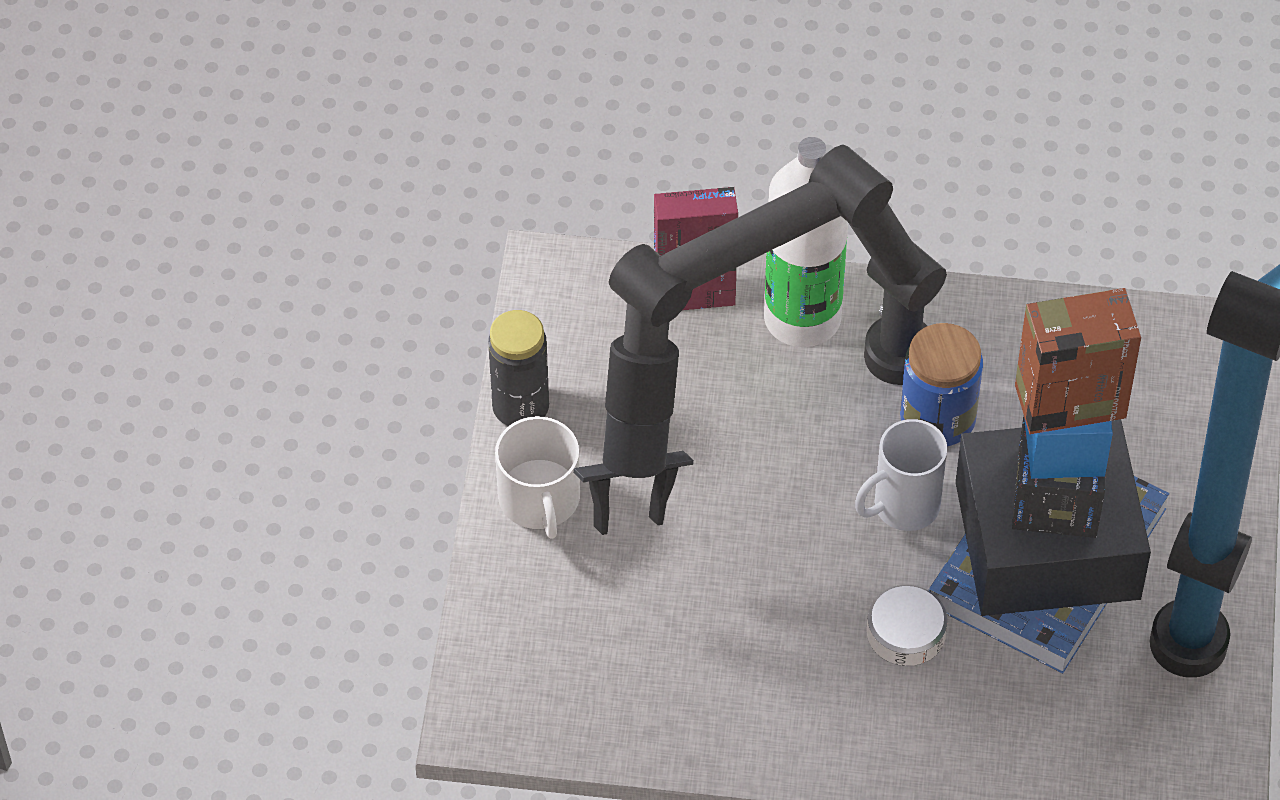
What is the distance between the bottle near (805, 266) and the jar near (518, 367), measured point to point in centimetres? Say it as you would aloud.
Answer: Thirty-three centimetres
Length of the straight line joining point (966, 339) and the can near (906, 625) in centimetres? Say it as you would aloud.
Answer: Thirty-three centimetres
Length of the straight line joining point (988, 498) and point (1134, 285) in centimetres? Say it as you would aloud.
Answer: One hundred forty-seven centimetres
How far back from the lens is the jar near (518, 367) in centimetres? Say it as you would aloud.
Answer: Four hundred sixteen centimetres
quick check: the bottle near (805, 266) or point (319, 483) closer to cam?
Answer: The bottle near (805, 266)
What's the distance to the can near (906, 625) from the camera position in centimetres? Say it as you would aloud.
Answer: Four hundred eight centimetres
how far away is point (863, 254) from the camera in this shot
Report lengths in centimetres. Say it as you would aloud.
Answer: Five hundred fifty centimetres
